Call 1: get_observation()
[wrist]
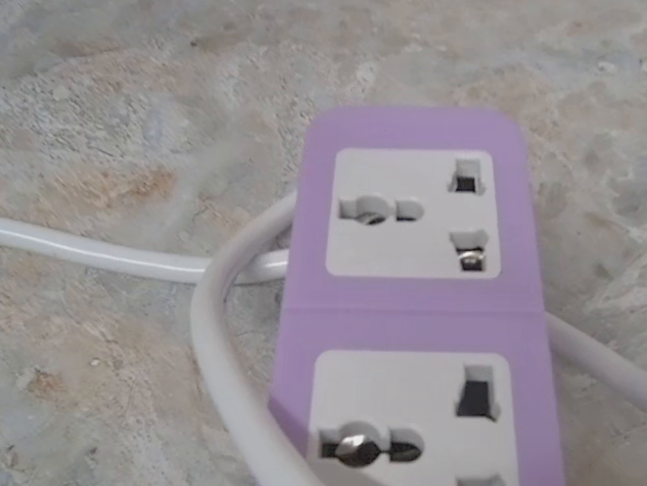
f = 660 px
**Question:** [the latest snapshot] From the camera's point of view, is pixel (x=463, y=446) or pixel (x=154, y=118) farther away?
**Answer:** Pixel (x=154, y=118)

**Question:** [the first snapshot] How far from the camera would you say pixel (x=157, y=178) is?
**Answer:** 8.5 inches

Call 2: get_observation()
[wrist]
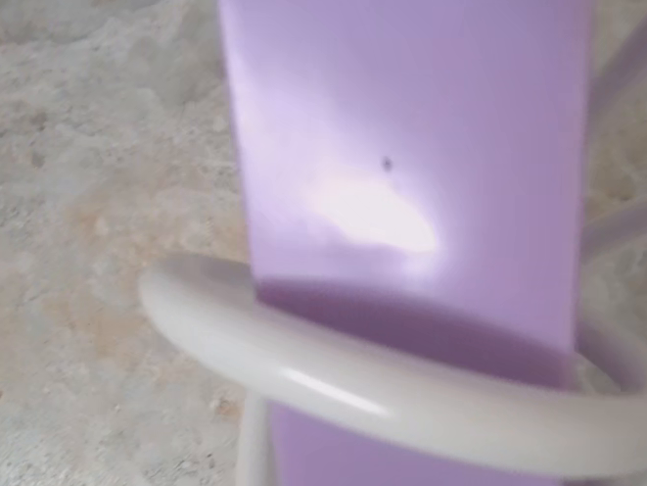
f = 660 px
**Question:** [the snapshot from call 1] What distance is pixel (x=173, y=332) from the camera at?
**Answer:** 7.2 inches

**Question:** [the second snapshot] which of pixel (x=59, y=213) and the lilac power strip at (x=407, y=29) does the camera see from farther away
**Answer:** Pixel (x=59, y=213)

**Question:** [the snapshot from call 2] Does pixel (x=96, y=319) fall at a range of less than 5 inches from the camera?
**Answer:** Nope

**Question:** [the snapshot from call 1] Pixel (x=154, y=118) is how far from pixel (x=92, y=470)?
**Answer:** 4.4 inches

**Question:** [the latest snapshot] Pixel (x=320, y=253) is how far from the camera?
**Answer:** 2.5 inches

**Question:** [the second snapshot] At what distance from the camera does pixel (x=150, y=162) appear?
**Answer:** 10.4 inches

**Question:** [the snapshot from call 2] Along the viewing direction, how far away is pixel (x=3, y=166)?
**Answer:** 11.0 inches

